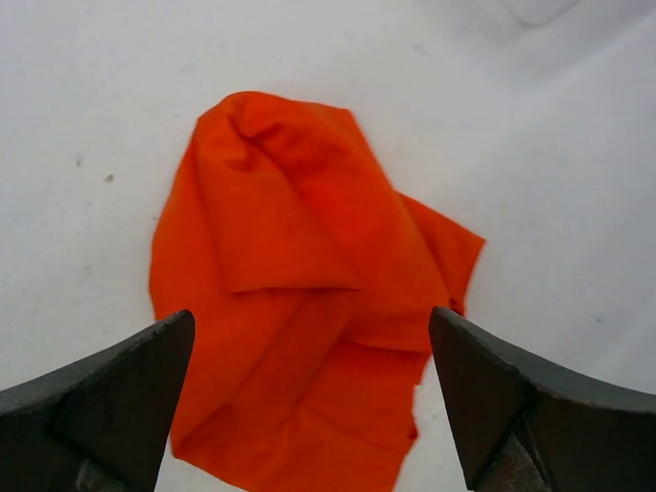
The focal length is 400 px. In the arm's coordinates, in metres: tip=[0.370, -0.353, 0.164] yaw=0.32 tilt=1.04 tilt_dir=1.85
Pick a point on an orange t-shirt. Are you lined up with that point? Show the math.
Orange t-shirt: pixel (297, 287)
Spot straight below the gripper: (307, 321)
Gap right in the picture: about -0.006 m
Gap up in the picture: about 0.021 m
Picture right, in the arm's axes = (cos(yaw), sin(yaw)) = (cos(0.32), sin(0.32)) = (0.949, 0.315)
Picture up, in the arm's axes = (-sin(yaw), cos(yaw)) = (-0.315, 0.949)
Move = gap right * picture right + gap up * picture up = -0.006 * (0.949, 0.315) + 0.021 * (-0.315, 0.949) = (-0.012, 0.018) m
New position = tip + move = (0.370, -0.353) + (-0.012, 0.018) = (0.358, -0.335) m
Distance to move = sqrt((-0.012)^2 + 0.018^2) = 0.022 m
Lined up (within 0.02 m)? 0.022 >= 0.02, so no
